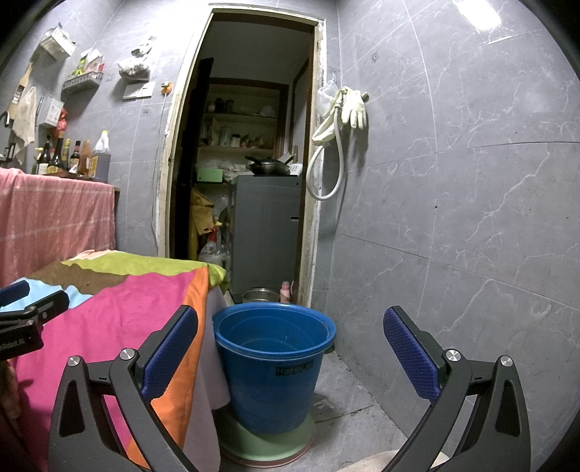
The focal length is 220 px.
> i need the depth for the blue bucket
approx. 34.2 cm
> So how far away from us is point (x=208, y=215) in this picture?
approx. 187.8 cm
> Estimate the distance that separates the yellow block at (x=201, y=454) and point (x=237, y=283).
can't see any yellow block
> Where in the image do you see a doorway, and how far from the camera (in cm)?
(x=250, y=188), 133.7 cm
